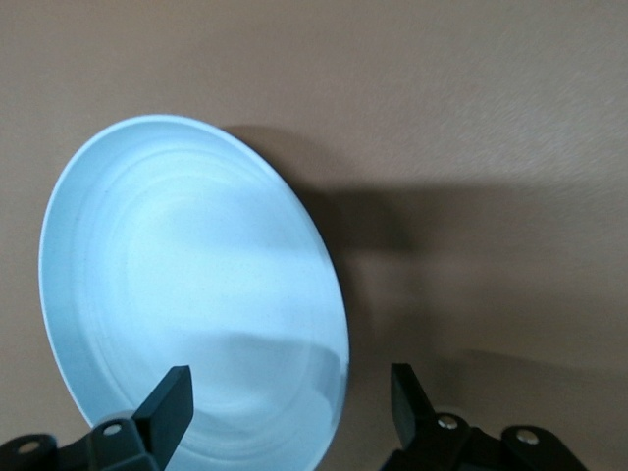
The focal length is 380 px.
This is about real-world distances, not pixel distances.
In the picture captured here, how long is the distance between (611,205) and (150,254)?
0.220 m

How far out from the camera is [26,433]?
11.58 inches

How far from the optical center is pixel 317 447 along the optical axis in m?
0.175

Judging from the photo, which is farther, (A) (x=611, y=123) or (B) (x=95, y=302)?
(B) (x=95, y=302)

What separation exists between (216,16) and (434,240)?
15.2 centimetres

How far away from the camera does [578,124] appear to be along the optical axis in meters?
0.137

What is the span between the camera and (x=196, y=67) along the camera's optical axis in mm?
196

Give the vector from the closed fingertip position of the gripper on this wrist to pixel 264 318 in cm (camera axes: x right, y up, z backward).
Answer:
(-1.6, 1.8, -3.1)

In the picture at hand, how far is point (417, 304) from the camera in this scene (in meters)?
0.168

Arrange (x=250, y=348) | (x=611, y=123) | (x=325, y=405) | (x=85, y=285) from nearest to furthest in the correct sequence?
(x=611, y=123)
(x=325, y=405)
(x=250, y=348)
(x=85, y=285)

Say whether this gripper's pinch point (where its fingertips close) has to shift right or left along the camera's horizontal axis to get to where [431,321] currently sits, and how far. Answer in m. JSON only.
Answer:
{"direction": "right", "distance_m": 0.061}

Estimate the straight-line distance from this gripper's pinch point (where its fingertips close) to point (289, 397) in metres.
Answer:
0.036

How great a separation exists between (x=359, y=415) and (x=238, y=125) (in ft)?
0.513

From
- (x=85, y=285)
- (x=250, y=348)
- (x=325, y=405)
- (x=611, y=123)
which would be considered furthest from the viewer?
(x=85, y=285)

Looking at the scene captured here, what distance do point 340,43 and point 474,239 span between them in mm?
103

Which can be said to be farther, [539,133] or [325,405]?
[325,405]

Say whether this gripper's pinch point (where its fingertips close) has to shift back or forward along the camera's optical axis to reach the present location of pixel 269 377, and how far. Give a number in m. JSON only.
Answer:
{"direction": "forward", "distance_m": 0.034}

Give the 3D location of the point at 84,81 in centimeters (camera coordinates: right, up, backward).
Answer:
(-14.0, 9.4, -22.7)

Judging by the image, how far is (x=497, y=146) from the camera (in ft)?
0.484

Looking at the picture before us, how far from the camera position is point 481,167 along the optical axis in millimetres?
151

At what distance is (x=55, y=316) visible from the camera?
0.233m

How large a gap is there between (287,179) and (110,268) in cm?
12.9

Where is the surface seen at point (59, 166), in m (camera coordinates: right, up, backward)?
(-0.167, 0.046, -0.244)

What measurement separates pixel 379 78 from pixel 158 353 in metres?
0.194

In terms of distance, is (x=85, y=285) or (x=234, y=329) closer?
(x=234, y=329)

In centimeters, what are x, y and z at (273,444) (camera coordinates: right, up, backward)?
(-2.2, -10.7, -19.5)

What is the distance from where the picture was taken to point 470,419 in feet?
0.543
